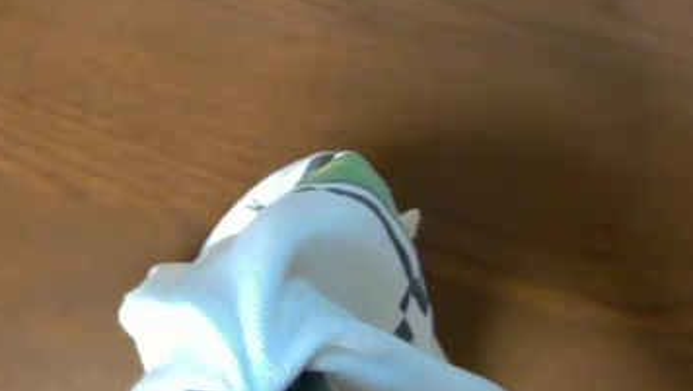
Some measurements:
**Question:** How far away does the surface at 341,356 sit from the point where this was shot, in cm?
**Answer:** About 9.0 cm.

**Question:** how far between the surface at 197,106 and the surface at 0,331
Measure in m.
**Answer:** About 0.222 m.

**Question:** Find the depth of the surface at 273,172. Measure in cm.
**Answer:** About 47.7 cm.

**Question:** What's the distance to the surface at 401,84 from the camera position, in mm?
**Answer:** About 504 mm.

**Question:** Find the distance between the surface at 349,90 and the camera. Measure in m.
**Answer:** About 0.501 m.

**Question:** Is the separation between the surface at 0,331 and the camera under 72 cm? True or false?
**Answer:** True.

